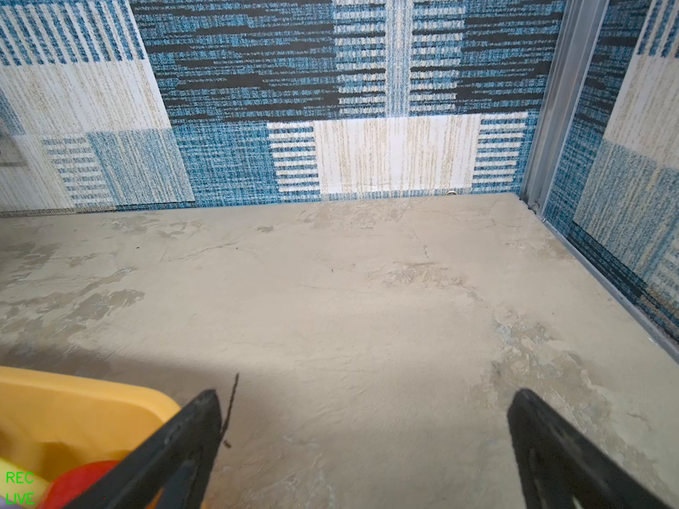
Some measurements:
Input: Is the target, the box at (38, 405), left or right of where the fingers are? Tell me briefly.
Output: My answer: left.
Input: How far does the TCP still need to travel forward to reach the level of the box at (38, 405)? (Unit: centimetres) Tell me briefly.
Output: About 4.3 centimetres.
